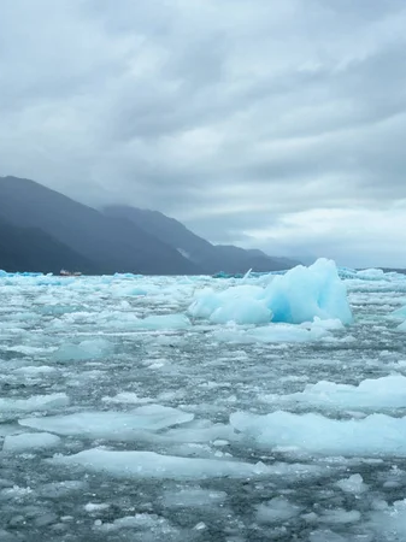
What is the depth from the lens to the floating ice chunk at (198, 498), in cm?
254.4
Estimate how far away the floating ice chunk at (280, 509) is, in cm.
239.6
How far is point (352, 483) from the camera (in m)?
2.688
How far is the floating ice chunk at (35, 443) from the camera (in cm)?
338.6
